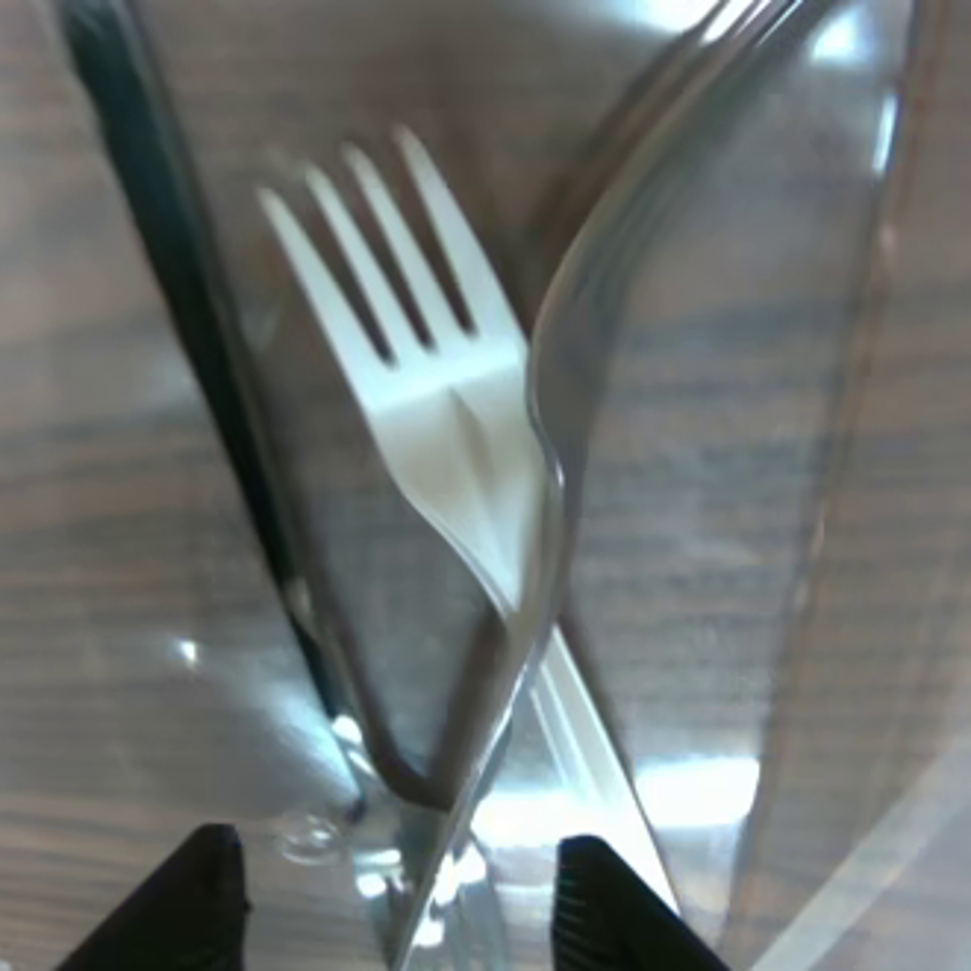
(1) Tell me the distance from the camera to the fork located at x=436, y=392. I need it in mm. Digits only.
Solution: 146
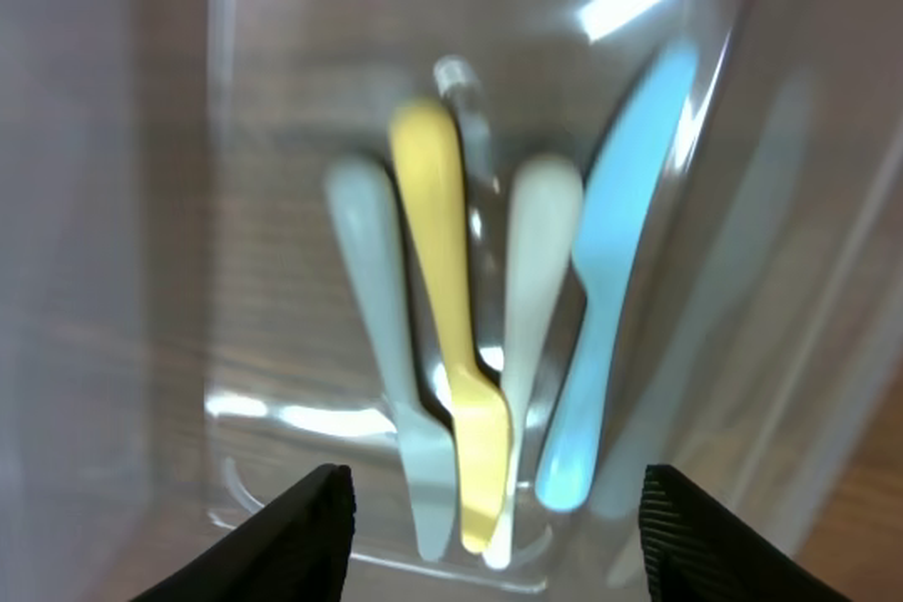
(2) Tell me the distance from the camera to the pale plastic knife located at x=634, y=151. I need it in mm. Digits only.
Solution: 176
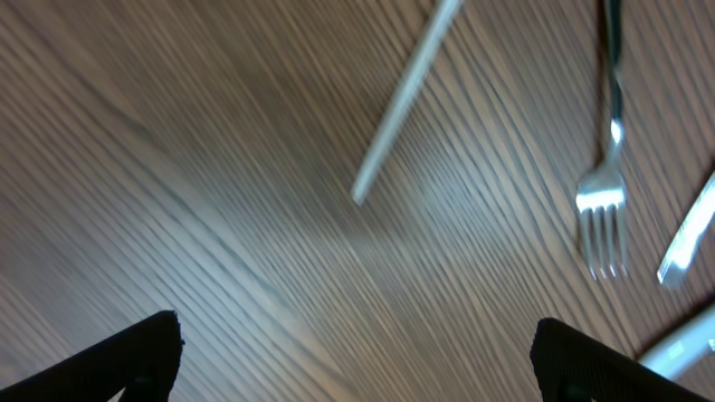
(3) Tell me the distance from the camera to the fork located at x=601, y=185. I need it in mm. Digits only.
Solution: 193
